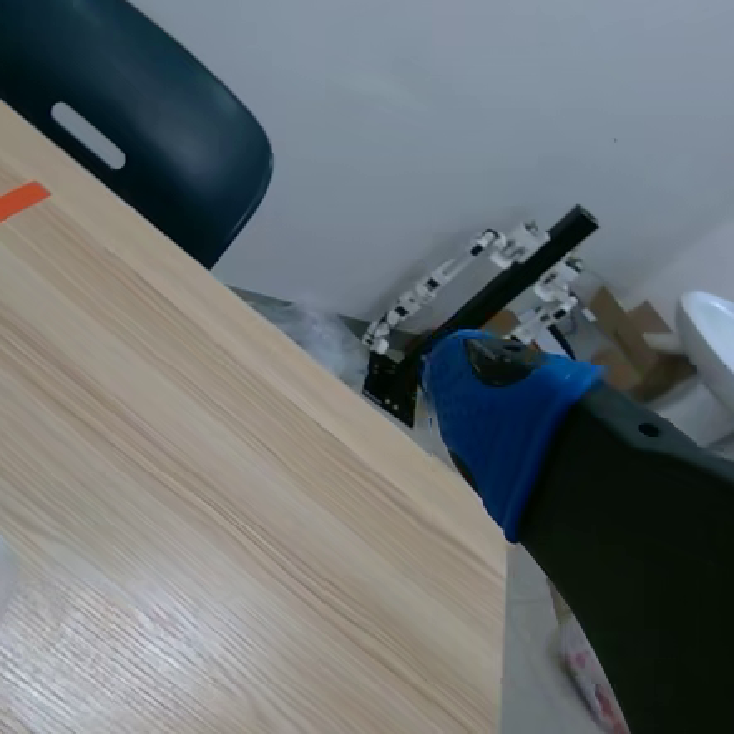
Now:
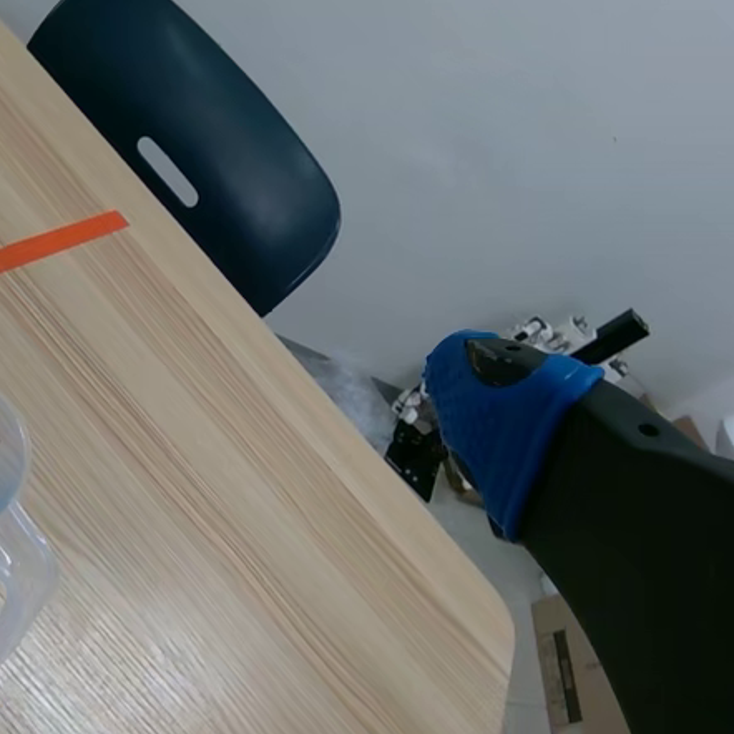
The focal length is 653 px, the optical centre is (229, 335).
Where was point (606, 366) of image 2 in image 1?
[562, 265]
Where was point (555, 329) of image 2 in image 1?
[508, 237]
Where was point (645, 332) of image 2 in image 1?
[594, 226]
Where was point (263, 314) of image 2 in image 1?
[210, 266]
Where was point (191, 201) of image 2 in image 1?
[119, 163]
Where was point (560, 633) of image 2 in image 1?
hidden
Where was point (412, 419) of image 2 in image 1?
[384, 349]
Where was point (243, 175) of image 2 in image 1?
[165, 125]
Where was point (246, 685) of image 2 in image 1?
[243, 635]
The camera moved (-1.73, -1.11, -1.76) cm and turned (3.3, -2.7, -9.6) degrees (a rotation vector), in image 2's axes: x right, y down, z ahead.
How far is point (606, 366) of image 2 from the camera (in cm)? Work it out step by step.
In image 1: (562, 265)
Lens distortion: small
With the camera's turn undone = (562, 265) rotated by (-3.3, 2.7, 9.6) degrees = (605, 362)
Shift in y = 362 - 366 = -4 px, too small to triangulate
Depth ~ 167.7 cm
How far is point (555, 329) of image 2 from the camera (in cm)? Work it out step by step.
In image 1: (508, 237)
Lens distortion: small
With the camera's turn undone = (508, 237) rotated by (-3.3, 2.7, 9.6) degrees = (553, 324)
Shift in y = 324 - 329 = -5 px, too small to triangulate
Depth ~ 170.4 cm
